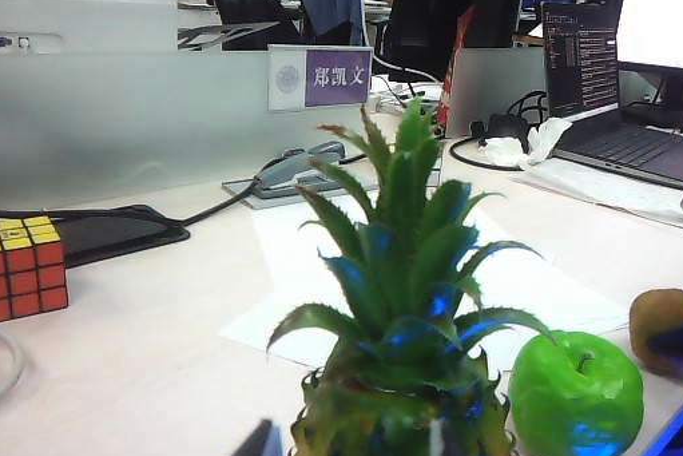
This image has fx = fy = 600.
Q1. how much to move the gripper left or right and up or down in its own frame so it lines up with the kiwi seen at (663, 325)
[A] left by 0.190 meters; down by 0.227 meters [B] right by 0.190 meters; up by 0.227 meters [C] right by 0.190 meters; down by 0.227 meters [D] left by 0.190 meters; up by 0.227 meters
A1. C

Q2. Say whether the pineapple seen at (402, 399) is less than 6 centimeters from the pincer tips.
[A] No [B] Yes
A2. A

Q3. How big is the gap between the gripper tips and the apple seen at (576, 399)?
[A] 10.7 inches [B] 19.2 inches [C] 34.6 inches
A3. A

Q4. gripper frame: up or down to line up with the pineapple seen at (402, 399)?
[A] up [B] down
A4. B

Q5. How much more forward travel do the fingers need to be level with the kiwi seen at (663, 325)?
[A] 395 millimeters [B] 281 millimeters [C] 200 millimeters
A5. B

